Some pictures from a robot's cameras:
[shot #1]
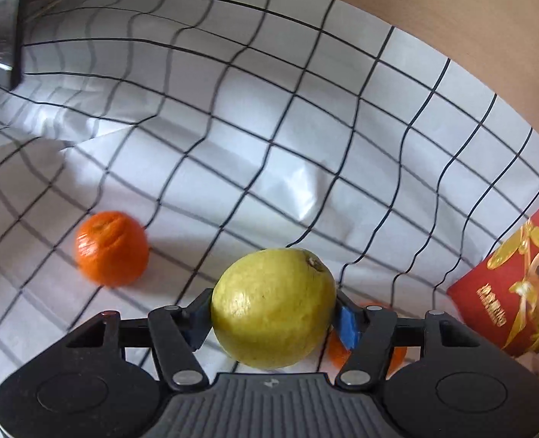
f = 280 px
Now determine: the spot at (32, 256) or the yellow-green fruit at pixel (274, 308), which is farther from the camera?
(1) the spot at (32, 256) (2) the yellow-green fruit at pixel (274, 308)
(1)
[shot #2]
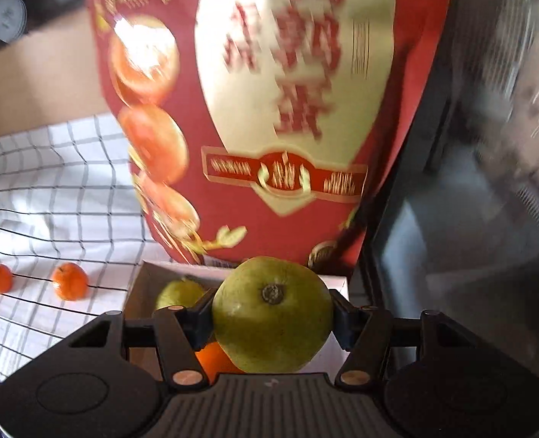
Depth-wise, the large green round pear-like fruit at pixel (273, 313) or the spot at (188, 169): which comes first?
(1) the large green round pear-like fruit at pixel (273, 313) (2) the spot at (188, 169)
(1)
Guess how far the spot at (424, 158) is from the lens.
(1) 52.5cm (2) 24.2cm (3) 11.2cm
(2)
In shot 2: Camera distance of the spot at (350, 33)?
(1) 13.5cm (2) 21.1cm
(1)
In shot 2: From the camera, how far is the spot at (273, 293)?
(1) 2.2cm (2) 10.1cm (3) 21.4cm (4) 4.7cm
(2)
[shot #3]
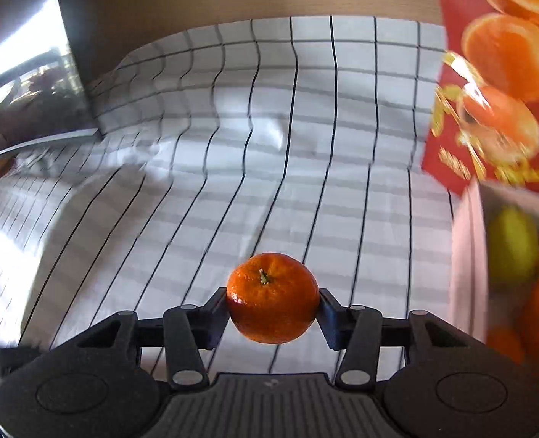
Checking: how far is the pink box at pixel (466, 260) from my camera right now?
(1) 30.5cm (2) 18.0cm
(2)
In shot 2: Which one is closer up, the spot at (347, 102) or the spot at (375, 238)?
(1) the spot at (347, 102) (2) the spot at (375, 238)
(1)
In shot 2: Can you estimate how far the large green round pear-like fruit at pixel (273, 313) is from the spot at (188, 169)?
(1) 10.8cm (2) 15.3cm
(2)
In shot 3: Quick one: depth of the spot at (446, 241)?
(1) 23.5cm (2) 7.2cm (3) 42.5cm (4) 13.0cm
(1)
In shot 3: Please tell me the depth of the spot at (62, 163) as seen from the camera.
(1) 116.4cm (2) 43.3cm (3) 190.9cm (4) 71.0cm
(2)
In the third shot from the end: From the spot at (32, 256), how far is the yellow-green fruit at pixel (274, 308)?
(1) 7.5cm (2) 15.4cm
(2)
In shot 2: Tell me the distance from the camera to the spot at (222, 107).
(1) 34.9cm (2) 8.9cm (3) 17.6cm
(3)
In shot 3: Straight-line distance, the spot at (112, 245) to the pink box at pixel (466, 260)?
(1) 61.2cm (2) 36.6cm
(2)
